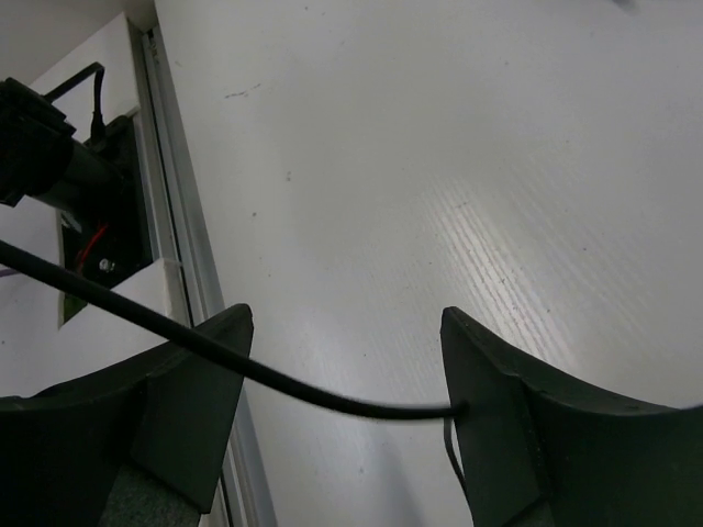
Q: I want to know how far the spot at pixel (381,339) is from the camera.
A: 0.262 m
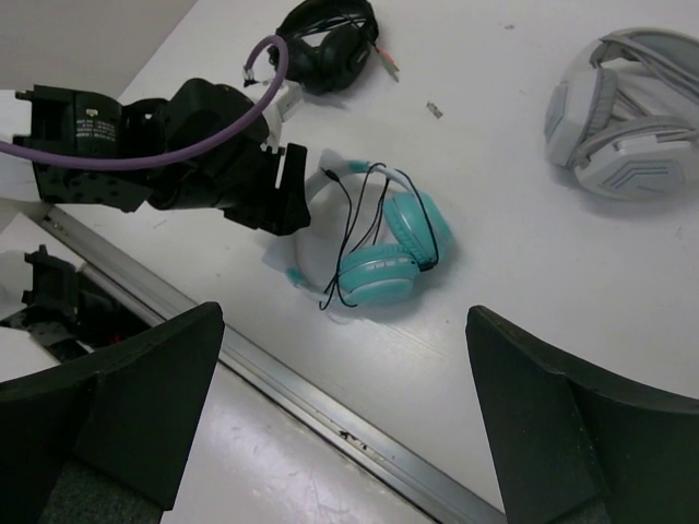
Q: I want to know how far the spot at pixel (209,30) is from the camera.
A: 0.759 m
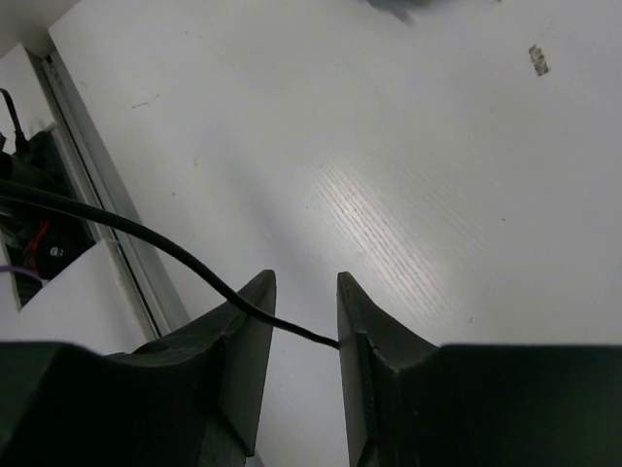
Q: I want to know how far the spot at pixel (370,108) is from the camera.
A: 0.358 m
